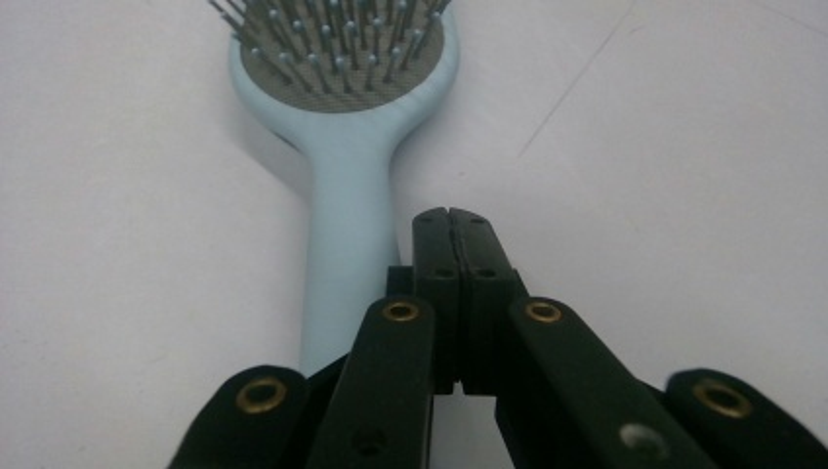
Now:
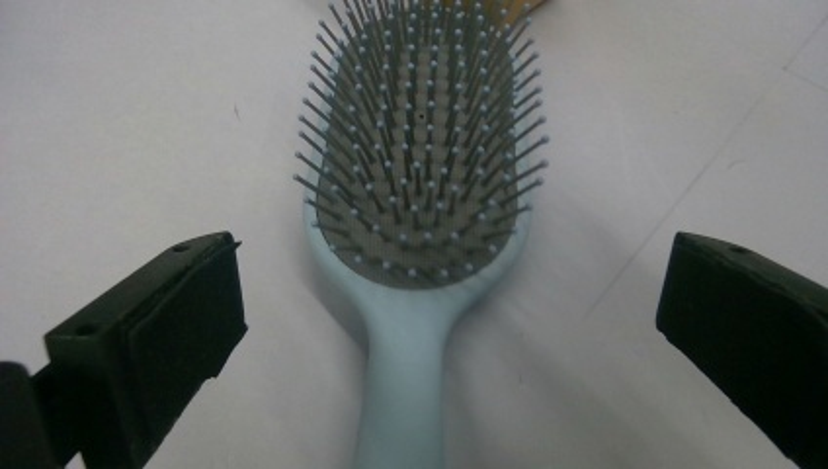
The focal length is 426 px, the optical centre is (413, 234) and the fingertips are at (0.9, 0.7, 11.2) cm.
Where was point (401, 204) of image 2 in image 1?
[327, 31]
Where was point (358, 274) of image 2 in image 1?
[286, 105]
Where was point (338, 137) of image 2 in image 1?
out of view
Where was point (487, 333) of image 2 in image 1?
[426, 174]
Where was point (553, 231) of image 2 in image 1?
[480, 88]
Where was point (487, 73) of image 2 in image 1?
out of view
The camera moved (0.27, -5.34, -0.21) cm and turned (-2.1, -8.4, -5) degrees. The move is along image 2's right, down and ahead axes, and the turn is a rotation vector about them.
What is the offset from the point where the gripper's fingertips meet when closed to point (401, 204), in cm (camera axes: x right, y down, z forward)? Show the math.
In image 1: (327, 31)
Lens distortion: small
Without the rotation = (327, 31) rotated by (2.1, 8.4, 5) degrees = (408, 11)
Disparity in y = 11 - 204 = -193 px
Pixels from centre = 11 - 234 = -223 px
Depth = (focal length * move down - pixels from centre * move ahead) / disparity = (426 * (-5.34) - (-223) * (-0.21)) / (-193) = (-2274.84 - 46.83) / (-193) = -2321.67 / (-193) = 12.0 cm
Right of the camera = (x - centre x) * depth / focal length = (401 - 413) * 12.0 / 426 = -0.3 cm
Down from the camera = (y - centre y) * depth / focal length = (204 - 234) * 12.0 / 426 = -0.8 cm
From the fingertips = (right, down, depth) - fingertips = (-0.3, -0.8, 12.0) - (0.9, 0.7, 11.2) = (-1.2, -1.5, 0.8) cm
If I closed now, would that point be between the fingertips? maybe
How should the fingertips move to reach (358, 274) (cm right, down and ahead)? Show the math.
In image 1: (286, 105)
Lens distortion: small
Without the rotation = (286, 105) rotated by (2.1, 8.4, 5) degrees = (362, 84)
Disparity in y = 84 - 274 = -190 px
Pixels from centre = 84 - 234 = -150 px
Depth = (focal length * move down - pixels from centre * move ahead) / disparity = (426 * (-5.34) - (-150) * (-0.21)) / (-190) = (-2274.84 - 31.5) / (-190) = -2306.34 / (-190) = 12.1 cm
Right of the camera = (x - centre x) * depth / focal length = (358 - 413) * 12.1 / 426 = -1.6 cm
Down from the camera = (y - centre y) * depth / focal length = (274 - 234) * 12.1 / 426 = 1.1 cm
From the fingertips = (right, down, depth) - fingertips = (-1.6, 1.1, 12.1) - (0.9, 0.7, 11.2) = (-2.5, 0.4, 0.9) cm
If I closed now, would that point be between the fingertips? maybe
